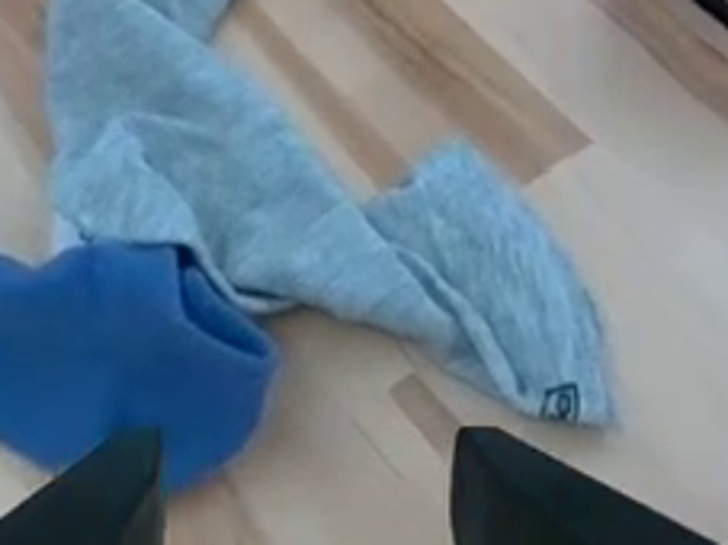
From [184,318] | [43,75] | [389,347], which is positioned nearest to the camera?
[184,318]

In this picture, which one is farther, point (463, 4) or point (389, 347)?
point (463, 4)

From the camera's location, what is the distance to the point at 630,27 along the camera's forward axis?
0.312m

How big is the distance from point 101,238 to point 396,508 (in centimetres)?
9.7

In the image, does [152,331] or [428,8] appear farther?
[428,8]

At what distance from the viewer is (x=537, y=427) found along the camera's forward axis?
25.6 centimetres

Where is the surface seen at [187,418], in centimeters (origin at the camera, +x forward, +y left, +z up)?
(23.8, 4.2, -3.4)

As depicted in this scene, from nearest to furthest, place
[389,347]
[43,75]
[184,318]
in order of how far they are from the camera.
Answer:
[184,318] < [389,347] < [43,75]

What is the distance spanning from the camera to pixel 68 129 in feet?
0.925

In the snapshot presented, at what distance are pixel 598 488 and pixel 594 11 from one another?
0.812 ft

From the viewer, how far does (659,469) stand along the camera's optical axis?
0.820 ft

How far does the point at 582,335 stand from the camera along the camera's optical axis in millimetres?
256

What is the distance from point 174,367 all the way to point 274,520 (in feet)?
0.148

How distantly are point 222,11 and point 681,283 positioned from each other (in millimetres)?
154

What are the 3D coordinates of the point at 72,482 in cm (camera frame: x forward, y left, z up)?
(8.5, 2.5, -1.8)

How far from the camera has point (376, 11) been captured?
320 mm

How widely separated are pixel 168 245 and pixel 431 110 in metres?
0.093

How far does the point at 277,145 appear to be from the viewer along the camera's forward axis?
0.901 feet

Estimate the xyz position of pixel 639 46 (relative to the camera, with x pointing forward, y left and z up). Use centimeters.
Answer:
(30.9, -7.7, 6.4)

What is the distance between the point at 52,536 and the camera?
0.075 meters

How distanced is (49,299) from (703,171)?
0.173 meters

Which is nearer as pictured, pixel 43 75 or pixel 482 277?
pixel 482 277

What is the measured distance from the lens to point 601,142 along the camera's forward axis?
0.293 meters
